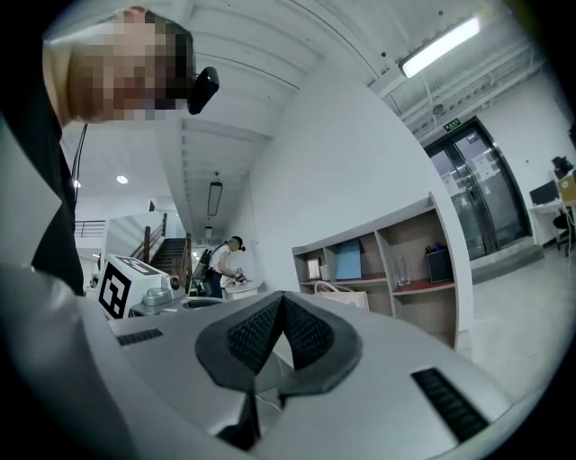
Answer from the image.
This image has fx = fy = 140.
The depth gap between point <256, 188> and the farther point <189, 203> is 0.73 m.
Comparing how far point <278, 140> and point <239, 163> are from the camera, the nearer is point <278, 140>.
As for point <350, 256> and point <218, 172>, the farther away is point <218, 172>.
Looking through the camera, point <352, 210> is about 0.74 m away.
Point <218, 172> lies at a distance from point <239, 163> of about 0.41 m.
